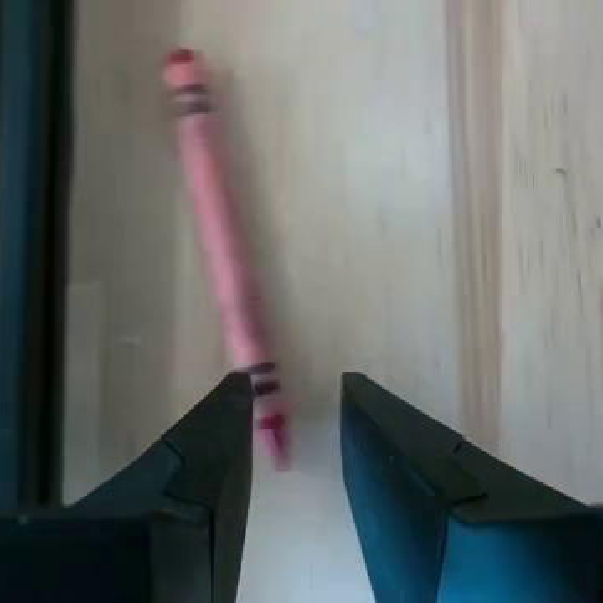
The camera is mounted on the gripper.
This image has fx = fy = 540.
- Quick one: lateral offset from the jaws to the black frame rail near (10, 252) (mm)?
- 55 mm left to line up with the black frame rail near (10, 252).
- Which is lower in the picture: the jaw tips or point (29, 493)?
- In the picture, point (29, 493) appears lower than the jaw tips.
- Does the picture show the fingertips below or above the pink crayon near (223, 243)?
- The fingertips appear below the pink crayon near (223, 243) in the picture.
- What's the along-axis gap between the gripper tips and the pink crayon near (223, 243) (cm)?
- 1.0 cm or so.
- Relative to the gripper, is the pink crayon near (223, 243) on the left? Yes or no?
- yes
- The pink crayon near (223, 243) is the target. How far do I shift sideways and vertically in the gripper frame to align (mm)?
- To line the gripper up with the pink crayon near (223, 243) in its own frame, it should move 16 mm left and 30 mm up.
